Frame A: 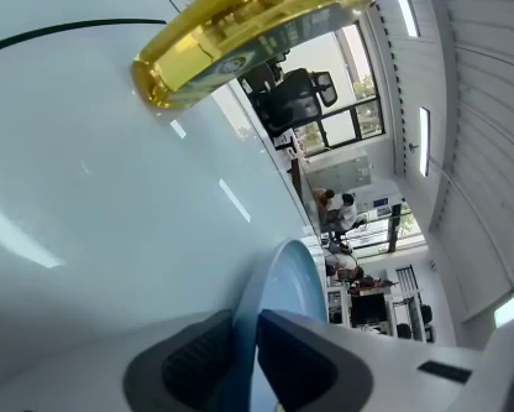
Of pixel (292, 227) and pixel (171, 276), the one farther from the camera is pixel (292, 227).
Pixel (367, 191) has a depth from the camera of 4.99 meters.
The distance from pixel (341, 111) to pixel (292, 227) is 4.71 meters.
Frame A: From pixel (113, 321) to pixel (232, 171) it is 0.16 meters.
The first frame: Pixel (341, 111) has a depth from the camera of 4.00 meters.
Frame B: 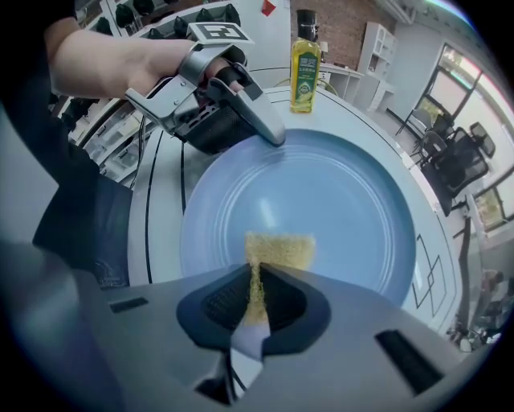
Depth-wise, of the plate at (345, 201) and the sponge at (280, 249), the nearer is the sponge.
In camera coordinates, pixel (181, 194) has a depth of 0.17 meters.
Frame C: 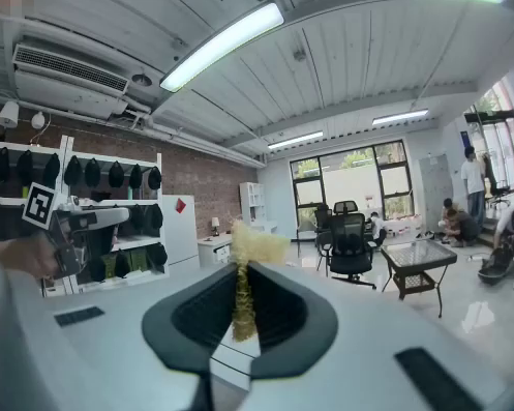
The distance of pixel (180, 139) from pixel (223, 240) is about 1.91 meters.
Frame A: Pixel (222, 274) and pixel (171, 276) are 0.05 meters apart.
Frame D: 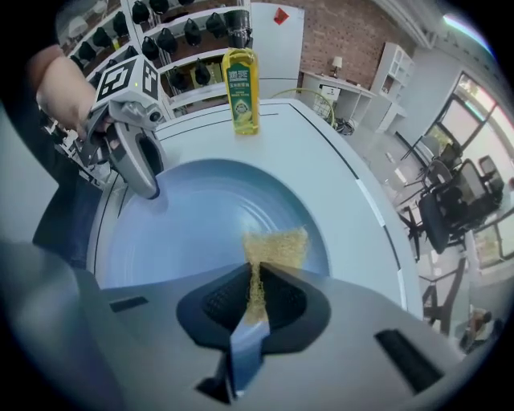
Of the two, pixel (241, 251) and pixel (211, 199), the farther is pixel (211, 199).
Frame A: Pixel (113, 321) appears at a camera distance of 0.06 meters.
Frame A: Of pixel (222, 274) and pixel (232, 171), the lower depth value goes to pixel (222, 274).
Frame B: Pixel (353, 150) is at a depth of 0.14 meters.
